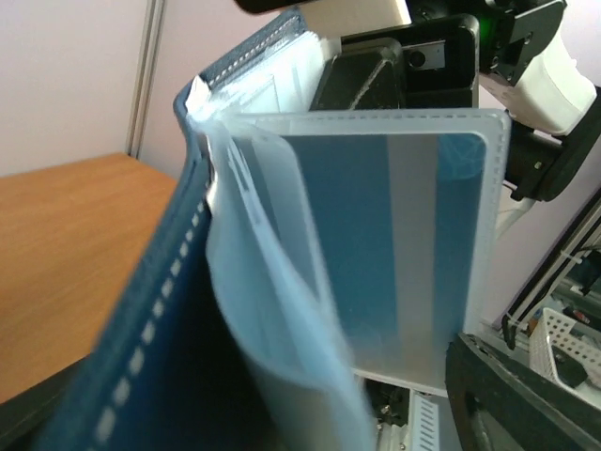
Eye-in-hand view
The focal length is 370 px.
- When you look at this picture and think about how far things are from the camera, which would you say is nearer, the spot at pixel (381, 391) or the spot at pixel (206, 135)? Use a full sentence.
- Between the spot at pixel (381, 391) and the spot at pixel (206, 135), the one more in the foreground is the spot at pixel (206, 135).
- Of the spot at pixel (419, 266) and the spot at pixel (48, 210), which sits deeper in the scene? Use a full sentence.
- Of the spot at pixel (419, 266) and the spot at pixel (48, 210), the one farther from the camera is the spot at pixel (48, 210).
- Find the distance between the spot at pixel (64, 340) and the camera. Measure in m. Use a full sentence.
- The spot at pixel (64, 340) lies at roughly 0.445 m from the camera.
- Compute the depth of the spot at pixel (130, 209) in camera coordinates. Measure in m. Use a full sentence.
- The distance between the camera and the spot at pixel (130, 209) comes out to 0.735 m.
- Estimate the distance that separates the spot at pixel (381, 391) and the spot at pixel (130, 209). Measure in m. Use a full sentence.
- Going straight from the spot at pixel (381, 391) to the spot at pixel (130, 209) covers 0.571 m.
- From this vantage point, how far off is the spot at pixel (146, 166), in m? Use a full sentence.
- The photo places the spot at pixel (146, 166) at a depth of 0.919 m.
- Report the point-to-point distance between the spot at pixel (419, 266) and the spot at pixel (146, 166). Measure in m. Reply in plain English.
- Straight-line distance, the spot at pixel (419, 266) to the spot at pixel (146, 166): 0.937 m.
